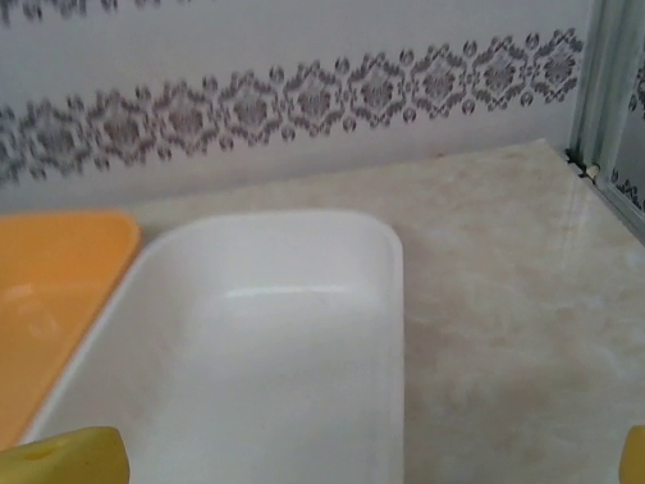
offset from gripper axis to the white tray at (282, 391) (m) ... left 0.05; down 0.13
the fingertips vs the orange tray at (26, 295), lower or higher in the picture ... lower
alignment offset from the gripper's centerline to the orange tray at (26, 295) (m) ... left 0.26; down 0.12
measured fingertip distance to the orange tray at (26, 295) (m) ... 0.39
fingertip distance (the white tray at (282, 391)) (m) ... 0.22
